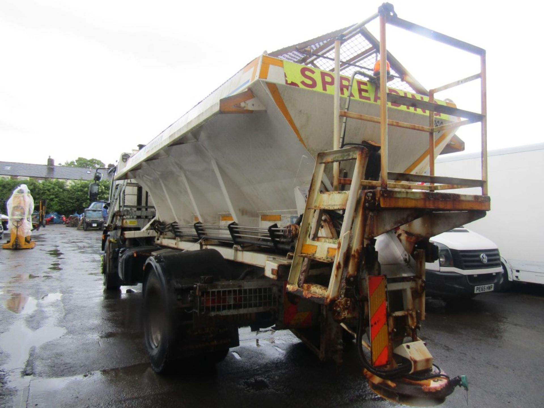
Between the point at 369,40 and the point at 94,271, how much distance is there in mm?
9812

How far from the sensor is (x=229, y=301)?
130 inches

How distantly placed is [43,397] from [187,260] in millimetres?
1704

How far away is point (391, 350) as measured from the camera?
2.42 meters

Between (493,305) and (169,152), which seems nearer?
(169,152)

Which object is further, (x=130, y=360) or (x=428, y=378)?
(x=130, y=360)

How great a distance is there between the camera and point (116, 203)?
851cm

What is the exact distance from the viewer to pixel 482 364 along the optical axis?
430cm

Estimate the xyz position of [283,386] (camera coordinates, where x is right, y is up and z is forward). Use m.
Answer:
(0.11, -1.77, 3.67)

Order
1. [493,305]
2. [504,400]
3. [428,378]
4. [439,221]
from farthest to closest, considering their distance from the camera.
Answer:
[493,305]
[504,400]
[439,221]
[428,378]

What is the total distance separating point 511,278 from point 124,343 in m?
7.50

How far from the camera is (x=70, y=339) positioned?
494cm

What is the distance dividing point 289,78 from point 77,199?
45442 millimetres

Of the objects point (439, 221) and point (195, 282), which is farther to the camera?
point (195, 282)

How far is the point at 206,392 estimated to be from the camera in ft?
11.5

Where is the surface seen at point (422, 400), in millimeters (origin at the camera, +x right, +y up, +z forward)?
(903, -1180, 2273)

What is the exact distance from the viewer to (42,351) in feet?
14.7

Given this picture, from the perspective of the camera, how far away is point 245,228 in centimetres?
379

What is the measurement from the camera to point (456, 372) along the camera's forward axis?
4066 millimetres

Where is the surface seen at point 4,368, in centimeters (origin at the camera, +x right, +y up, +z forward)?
(-281, -173, 398)

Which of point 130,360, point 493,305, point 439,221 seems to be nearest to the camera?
point 439,221

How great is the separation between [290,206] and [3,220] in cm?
2591

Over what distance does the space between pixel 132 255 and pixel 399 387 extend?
193 inches
